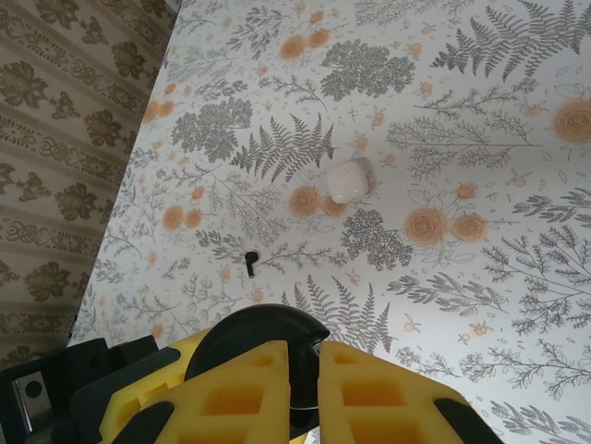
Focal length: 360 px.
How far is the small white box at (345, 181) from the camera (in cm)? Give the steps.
Physical span ≈ 4.4 cm
Endpoints: (329, 188), (365, 174)
Span in pixels = √((365 - 329)² + (188 - 174)²) = 39 px
Distance from the camera = focal length · physical span / span in pixels = 360 · 4.4 / 39 = 40.6 cm
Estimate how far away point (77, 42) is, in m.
0.593
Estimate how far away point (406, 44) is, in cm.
44.3
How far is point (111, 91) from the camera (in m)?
0.654
